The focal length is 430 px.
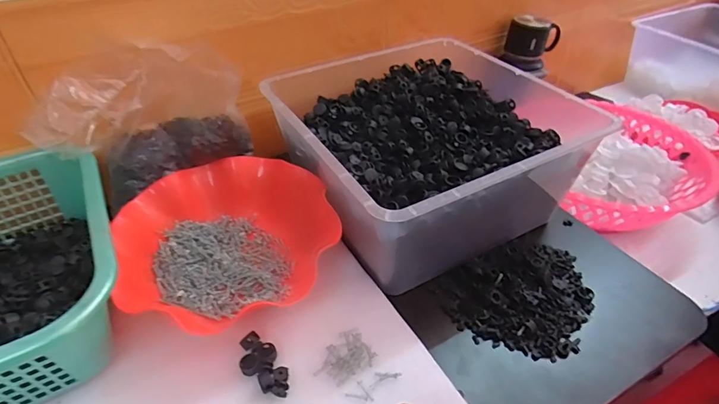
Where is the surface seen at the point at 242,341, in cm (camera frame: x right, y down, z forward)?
(-10.7, 12.8, 39.7)

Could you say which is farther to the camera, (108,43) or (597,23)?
(597,23)

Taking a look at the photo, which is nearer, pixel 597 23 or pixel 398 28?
pixel 398 28

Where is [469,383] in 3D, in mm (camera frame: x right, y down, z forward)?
(97, 159, 380)

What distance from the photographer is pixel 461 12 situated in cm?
70.0

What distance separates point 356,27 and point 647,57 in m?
0.74

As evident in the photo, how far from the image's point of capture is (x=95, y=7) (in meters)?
0.45

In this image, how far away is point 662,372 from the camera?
1109mm

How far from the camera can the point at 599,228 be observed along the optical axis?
61.7 cm

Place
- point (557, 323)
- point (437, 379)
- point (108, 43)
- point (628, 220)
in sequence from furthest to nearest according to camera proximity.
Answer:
1. point (628, 220)
2. point (108, 43)
3. point (557, 323)
4. point (437, 379)

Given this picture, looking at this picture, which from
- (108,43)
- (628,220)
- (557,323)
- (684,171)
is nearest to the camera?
(557,323)

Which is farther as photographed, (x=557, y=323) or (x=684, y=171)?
(x=684, y=171)

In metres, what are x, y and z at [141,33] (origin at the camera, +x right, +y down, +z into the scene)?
(-0.242, -0.187, 0.481)

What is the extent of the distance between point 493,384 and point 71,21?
21.47 inches

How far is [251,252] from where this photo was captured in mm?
477

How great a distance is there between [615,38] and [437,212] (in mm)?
788

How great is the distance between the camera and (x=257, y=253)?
476mm

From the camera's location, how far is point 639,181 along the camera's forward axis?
2.055ft

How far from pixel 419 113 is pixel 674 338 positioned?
35.8cm

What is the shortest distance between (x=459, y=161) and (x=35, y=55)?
18.12 inches

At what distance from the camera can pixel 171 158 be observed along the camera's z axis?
1.627 ft

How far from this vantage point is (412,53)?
0.61 metres

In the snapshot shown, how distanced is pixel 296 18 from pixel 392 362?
0.44 metres
